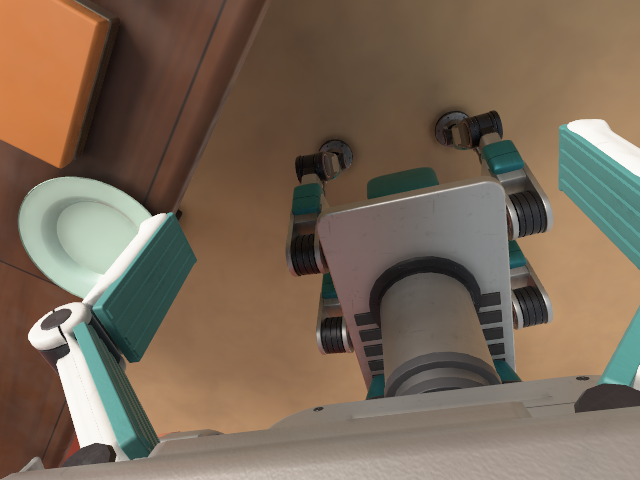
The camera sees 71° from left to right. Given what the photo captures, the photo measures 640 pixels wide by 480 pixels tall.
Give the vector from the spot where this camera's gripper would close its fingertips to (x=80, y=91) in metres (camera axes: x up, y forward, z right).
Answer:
(0.098, 0.168, -0.197)

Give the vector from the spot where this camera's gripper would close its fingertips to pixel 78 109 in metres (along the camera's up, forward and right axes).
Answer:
(0.087, 0.178, -0.204)

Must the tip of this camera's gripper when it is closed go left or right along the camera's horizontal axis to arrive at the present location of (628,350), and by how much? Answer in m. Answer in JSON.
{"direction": "right", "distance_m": 0.036}

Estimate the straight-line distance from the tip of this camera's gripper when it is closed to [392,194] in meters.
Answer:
0.56

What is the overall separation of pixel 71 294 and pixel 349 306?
469 millimetres

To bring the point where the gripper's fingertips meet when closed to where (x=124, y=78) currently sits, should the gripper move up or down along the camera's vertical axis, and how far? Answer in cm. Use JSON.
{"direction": "up", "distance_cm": 11.8}

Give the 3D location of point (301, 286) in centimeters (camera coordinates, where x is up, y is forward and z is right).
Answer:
(-15.8, 151.4, -6.3)

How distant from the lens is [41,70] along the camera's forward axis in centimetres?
33.2

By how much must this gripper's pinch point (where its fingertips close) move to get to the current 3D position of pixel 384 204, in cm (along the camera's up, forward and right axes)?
(4.1, 53.6, 8.8)

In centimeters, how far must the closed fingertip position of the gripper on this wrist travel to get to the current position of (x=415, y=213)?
55.8

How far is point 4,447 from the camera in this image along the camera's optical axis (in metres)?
0.68

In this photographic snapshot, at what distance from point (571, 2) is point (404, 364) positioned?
946 millimetres

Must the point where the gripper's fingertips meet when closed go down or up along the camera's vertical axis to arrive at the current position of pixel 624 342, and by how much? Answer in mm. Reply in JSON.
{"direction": "down", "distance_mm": 33}

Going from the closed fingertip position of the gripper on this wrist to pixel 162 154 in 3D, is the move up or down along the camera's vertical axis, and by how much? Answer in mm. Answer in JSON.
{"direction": "up", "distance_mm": 61}

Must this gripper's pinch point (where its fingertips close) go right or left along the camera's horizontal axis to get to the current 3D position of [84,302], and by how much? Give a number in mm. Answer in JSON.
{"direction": "left", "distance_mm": 86}

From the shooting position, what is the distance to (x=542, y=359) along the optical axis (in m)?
1.62

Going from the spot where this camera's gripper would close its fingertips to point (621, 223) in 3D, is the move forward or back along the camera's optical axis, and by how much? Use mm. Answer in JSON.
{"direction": "back", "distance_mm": 50}

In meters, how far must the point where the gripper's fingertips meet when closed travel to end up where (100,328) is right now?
0.10

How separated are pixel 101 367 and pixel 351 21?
1122mm

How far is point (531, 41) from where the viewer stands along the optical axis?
3.502ft
